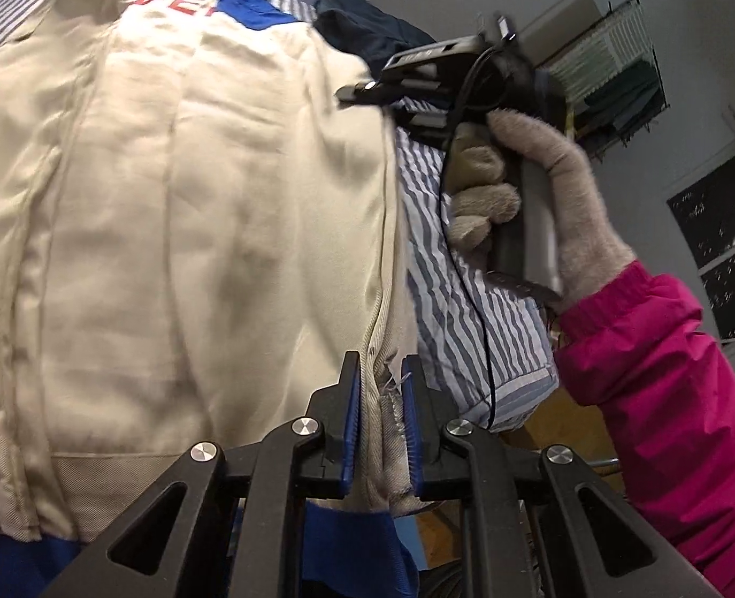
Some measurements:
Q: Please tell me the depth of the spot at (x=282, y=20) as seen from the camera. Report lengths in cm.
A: 34.3 cm
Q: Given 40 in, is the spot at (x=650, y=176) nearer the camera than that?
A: no
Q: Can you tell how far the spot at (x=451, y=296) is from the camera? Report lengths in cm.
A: 31.2 cm
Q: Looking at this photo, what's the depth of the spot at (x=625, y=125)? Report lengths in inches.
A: 61.8 in
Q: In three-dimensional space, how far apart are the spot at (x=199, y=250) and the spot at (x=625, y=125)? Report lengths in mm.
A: 2665 mm
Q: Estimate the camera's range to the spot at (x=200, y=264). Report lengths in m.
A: 0.177 m
